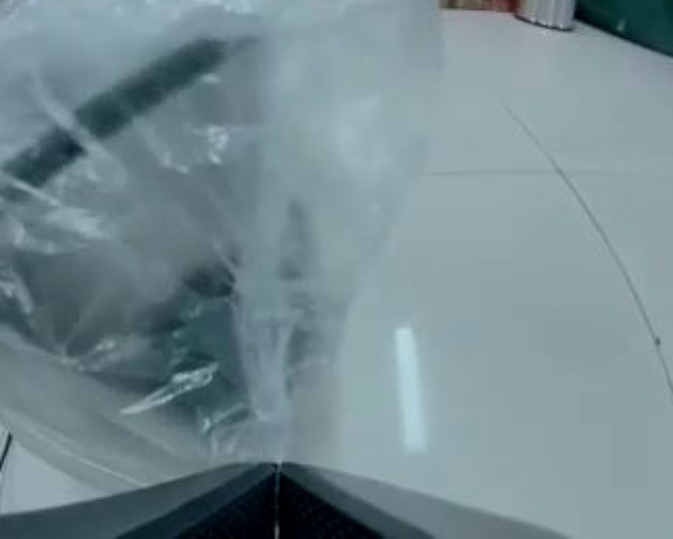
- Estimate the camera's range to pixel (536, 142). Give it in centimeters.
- 49.7 cm
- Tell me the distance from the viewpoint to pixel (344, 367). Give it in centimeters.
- 29.1 cm
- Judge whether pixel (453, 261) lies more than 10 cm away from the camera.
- Yep
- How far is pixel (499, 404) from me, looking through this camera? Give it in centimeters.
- 25.9 cm
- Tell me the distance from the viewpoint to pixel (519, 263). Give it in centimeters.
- 34.9 cm
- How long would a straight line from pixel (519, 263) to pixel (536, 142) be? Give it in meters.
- 0.286 m
